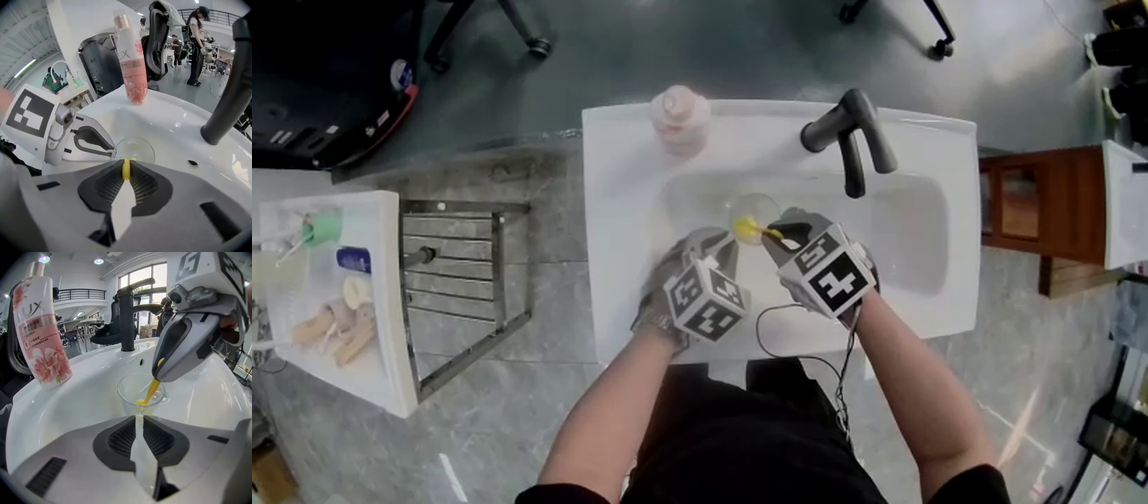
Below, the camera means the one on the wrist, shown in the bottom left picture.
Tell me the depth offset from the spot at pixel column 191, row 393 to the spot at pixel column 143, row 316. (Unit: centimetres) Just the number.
294.7

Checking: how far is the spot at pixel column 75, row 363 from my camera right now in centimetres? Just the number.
16.9

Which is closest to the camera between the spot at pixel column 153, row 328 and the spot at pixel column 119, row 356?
spot at pixel column 119, row 356

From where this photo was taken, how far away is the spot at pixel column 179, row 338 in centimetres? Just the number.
8.4

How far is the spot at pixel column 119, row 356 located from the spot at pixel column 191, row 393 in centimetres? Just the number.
27.4

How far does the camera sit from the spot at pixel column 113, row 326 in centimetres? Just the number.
82.8

